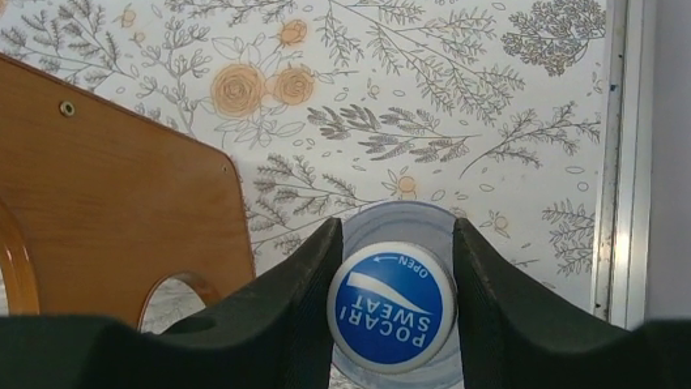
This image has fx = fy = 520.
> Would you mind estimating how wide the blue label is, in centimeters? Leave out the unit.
2.4
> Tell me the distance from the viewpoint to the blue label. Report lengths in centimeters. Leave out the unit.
11.5
